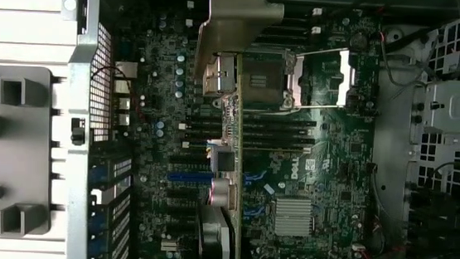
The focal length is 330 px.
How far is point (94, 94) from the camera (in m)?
0.29
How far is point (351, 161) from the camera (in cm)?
38.9
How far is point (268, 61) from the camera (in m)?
0.38
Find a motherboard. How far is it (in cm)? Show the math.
Location: (298, 139)
Opposite edges: (121, 138), (372, 139)
Apparent span = √((372 - 121)² + (139 - 138)²) = 251 px
Actual span ≈ 29.8 cm
Distance = focal length × actual span / apparent span = 330 × 29.8 / 251 = 39.2 cm
